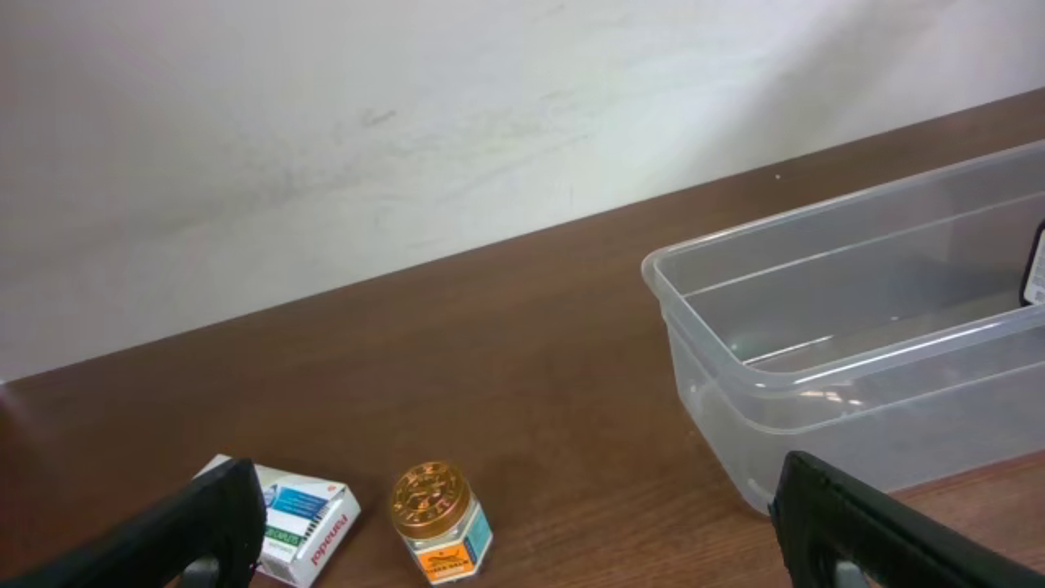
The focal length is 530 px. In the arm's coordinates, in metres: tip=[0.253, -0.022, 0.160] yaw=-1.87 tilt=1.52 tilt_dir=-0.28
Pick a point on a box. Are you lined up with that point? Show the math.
Box: pixel (302, 521)
Where the gripper would land if it went straight down: below the picture
Error right in the picture: about -0.159 m
Error up in the picture: about 0.127 m
Picture right, in the arm's axes = (cos(yaw), sin(yaw)) = (cos(-1.87), sin(-1.87)) = (-0.295, -0.956)
Picture up, in the arm's axes = (-sin(yaw), cos(yaw)) = (0.956, -0.295)
Move = error right * picture right + error up * picture up = -0.159 * (-0.295, -0.956) + 0.127 * (0.956, -0.295) = (0.168, 0.115) m
New position = tip + move = (0.253, -0.022) + (0.168, 0.115) = (0.421, 0.093) m
Distance to move = sqrt(0.168^2 + 0.115^2) = 0.204 m
Lined up (within 0.02 m)? 0.204 >= 0.02, so no
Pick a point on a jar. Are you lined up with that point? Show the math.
Jar: pixel (438, 521)
Where the gripper would land if it went straight down: below the picture
Error right in the picture: about -0.070 m
Error up in the picture: about 0.099 m
Picture right, in the arm's axes = (cos(yaw), sin(yaw)) = (cos(-1.87), sin(-1.87)) = (-0.295, -0.956)
Picture up, in the arm's axes = (-sin(yaw), cos(yaw)) = (0.956, -0.295)
Move = error right * picture right + error up * picture up = -0.070 * (-0.295, -0.956) + 0.099 * (0.956, -0.295) = (0.115, 0.038) m
New position = tip + move = (0.253, -0.022) + (0.115, 0.038) = (0.368, 0.016) m
Distance to move = sqrt(0.115^2 + 0.038^2) = 0.121 m
Lined up (within 0.02 m)? 0.121 >= 0.02, so no
